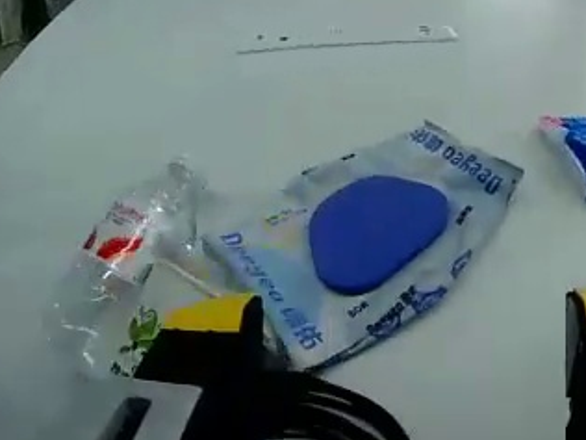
Input: Estimate depth: point (362,169).
Output: It's 292 mm away.
Input: Estimate depth: point (310,375).
Output: It's 207 mm away.
Input: Estimate depth: point (520,140).
Output: It's 314 mm away.
Input: Estimate depth: point (258,108).
Output: It's 379 mm away.
Input: Estimate depth: point (143,77).
Output: It's 442 mm away.
Input: Estimate depth: point (369,177).
Output: It's 287 mm away.
